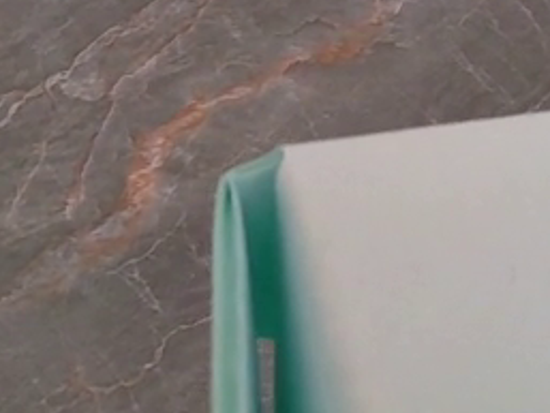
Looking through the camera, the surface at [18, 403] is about 7.2 inches away.
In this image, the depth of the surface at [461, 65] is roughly 8.8 inches.
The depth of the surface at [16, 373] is 7.2 inches.
